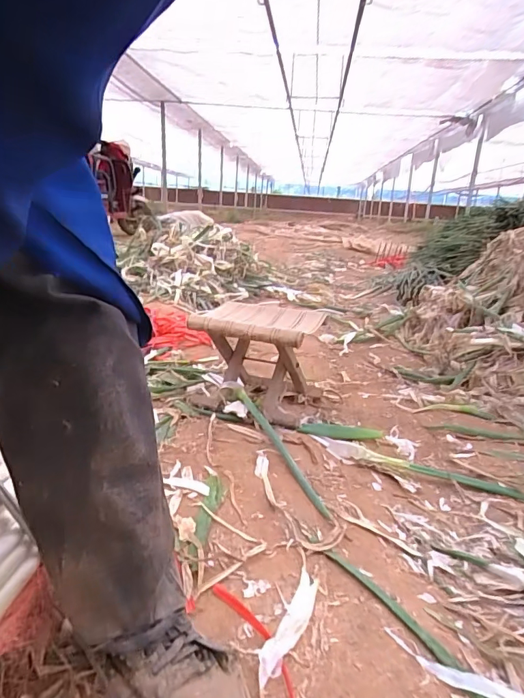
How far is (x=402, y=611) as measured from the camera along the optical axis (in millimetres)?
583

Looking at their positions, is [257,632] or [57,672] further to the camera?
[257,632]

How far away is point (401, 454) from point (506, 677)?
50.9cm

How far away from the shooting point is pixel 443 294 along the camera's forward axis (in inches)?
67.34

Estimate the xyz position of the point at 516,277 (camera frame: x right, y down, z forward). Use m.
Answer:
(0.860, -0.241, 1.510)

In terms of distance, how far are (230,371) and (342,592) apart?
25.37 inches

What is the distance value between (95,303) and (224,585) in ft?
1.418

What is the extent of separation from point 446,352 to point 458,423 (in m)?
0.295

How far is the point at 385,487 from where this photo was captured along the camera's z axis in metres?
0.889

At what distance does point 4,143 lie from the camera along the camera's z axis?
0.767ft

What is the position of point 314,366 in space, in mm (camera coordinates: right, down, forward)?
(172, 57, 1470)

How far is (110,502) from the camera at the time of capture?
38.9cm

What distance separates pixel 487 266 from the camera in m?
1.735

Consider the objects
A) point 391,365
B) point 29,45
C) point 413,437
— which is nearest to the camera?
point 29,45

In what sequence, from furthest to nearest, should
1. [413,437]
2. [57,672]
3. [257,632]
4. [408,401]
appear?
[408,401] > [413,437] > [257,632] > [57,672]

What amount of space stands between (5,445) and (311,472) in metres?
0.619

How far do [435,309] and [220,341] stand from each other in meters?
0.996

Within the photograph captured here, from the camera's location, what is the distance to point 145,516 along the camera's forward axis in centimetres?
40.3

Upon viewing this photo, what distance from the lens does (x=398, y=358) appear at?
5.329ft

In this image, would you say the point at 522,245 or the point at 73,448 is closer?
the point at 73,448

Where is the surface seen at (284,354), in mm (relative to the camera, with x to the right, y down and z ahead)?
(52, 12, 1057)

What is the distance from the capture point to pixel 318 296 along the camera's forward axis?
2505mm

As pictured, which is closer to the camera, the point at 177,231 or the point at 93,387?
the point at 93,387
